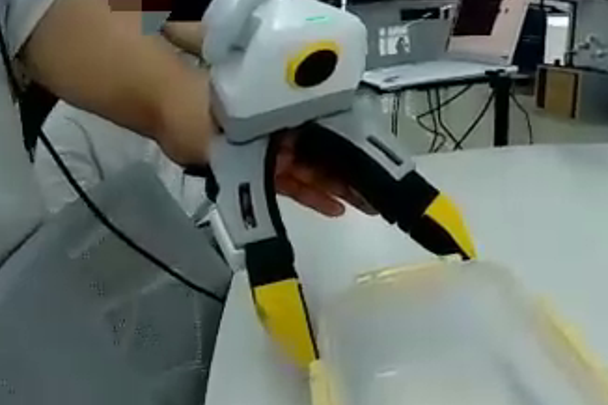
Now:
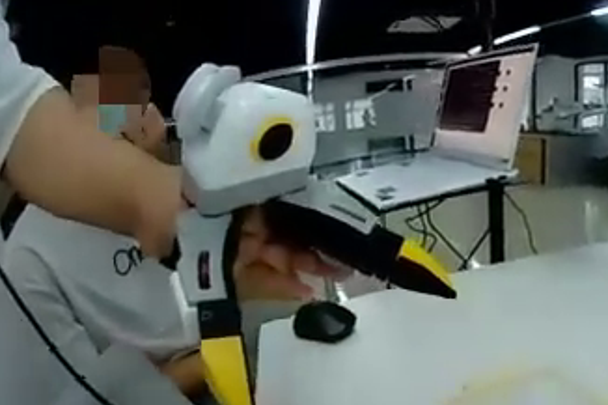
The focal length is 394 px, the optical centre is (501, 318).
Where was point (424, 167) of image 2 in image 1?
[434, 65]
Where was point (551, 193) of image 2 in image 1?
[581, 127]
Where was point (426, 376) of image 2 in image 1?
hidden
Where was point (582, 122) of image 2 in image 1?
out of view
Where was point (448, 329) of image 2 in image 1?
hidden
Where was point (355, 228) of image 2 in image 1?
moved
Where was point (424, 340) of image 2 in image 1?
hidden
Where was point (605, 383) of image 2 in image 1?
[562, 232]
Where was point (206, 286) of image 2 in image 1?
moved
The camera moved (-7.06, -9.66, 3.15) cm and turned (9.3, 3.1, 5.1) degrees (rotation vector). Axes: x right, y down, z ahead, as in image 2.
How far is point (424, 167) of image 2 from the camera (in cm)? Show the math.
Same point in image 1: (434, 65)
Lens distortion: too large to triangulate
Estimated depth ≈ 74.2 cm
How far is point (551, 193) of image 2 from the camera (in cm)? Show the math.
Same point in image 1: (581, 127)
Lens distortion: too large to triangulate
Estimated depth ≈ 449.3 cm
